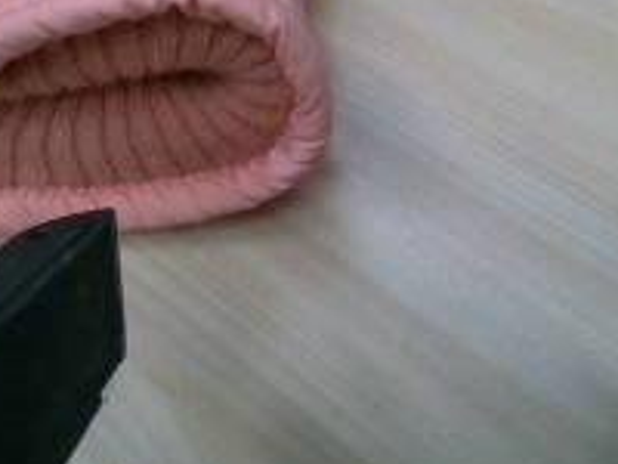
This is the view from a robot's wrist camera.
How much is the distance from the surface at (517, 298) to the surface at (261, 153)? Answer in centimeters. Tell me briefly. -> 5.6 cm
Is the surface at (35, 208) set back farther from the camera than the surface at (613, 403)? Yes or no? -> Yes.
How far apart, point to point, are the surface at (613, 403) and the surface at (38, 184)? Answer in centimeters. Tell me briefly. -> roughly 11.5 cm
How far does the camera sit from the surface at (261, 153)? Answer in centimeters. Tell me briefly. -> It's roughly 13.1 cm from the lens.
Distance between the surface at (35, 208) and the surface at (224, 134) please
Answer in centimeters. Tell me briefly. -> Around 4.0 cm, point to point.
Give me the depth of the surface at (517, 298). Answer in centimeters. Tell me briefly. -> The camera is 12.6 cm from the surface at (517, 298).
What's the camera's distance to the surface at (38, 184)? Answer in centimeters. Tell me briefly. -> 13.7 cm.
